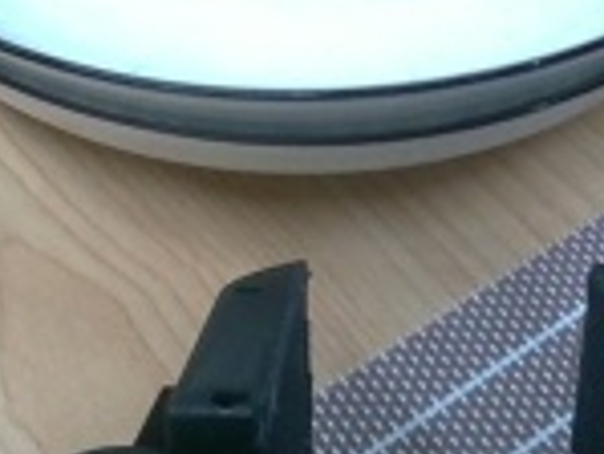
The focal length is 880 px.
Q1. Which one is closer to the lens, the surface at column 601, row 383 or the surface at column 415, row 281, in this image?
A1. the surface at column 601, row 383

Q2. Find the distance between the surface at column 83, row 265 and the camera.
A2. around 0.15 m

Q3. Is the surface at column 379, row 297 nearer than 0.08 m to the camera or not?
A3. no

